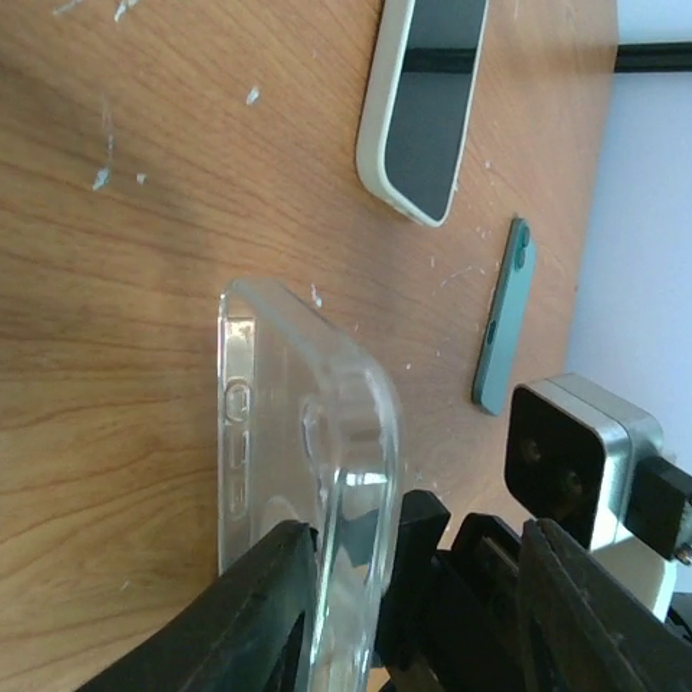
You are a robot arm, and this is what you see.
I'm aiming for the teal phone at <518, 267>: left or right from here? Right, as far as I can tell.
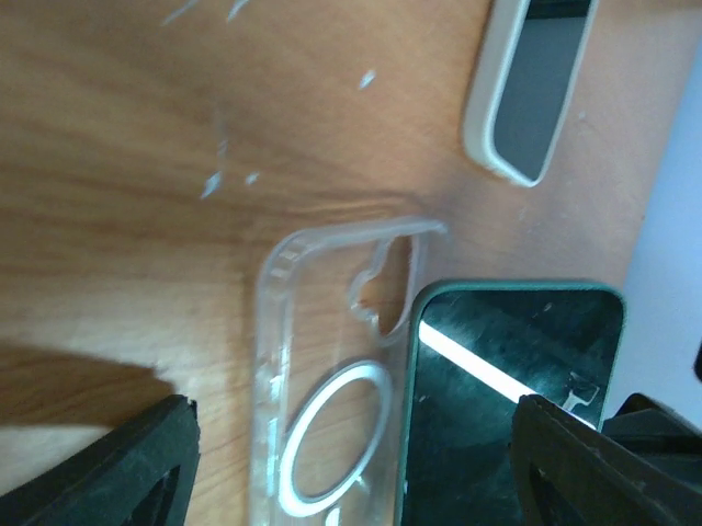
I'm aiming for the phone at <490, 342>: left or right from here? Right, as far as I can tell.
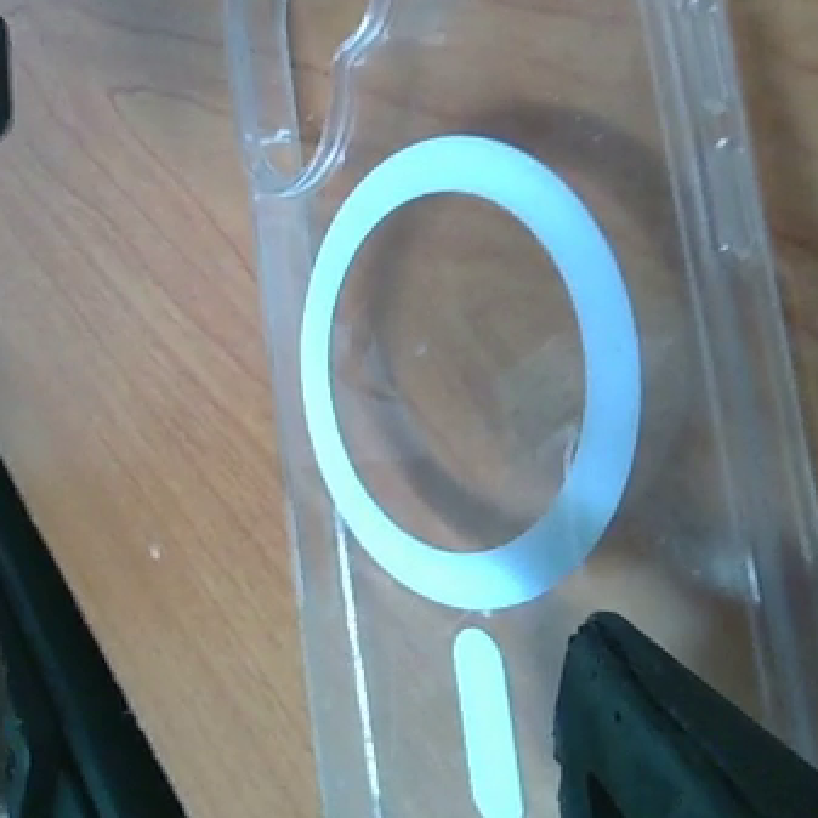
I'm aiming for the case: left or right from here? Right, as far as I can tell.
